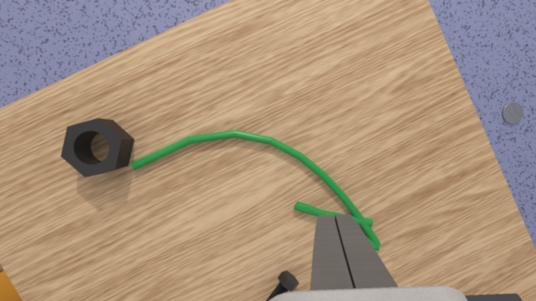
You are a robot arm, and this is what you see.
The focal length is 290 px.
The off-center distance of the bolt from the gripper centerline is 0.024 m to the left.
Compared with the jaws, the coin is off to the right.
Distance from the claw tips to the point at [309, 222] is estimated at 0.107 m.
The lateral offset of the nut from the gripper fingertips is 0.174 m to the left.
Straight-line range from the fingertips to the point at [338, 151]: 0.109 m.
